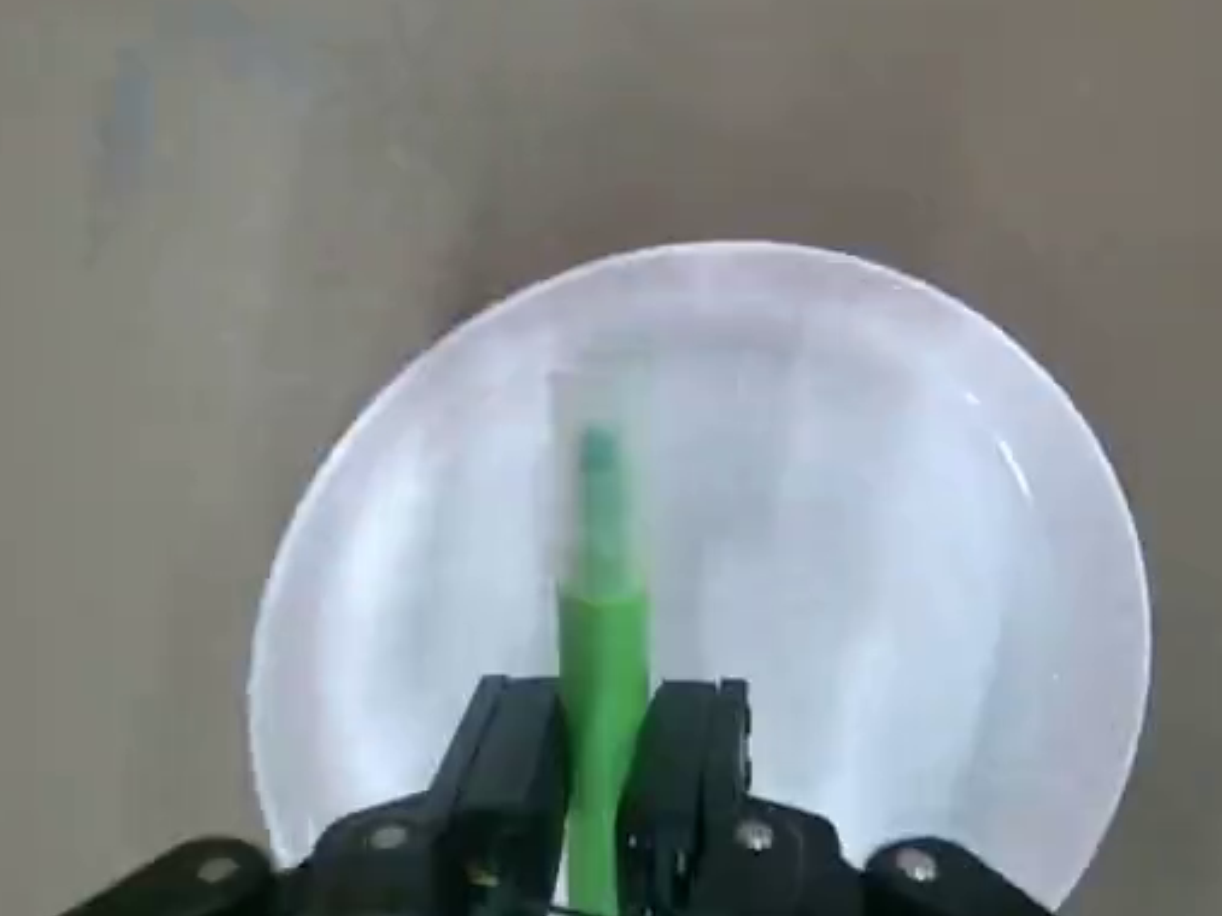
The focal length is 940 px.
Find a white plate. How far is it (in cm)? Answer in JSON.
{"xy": [888, 521], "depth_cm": 19.4}
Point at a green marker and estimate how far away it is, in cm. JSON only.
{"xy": [603, 659], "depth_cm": 13.2}
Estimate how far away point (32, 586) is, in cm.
18.5
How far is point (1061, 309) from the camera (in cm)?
20.3
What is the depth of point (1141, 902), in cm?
22.9
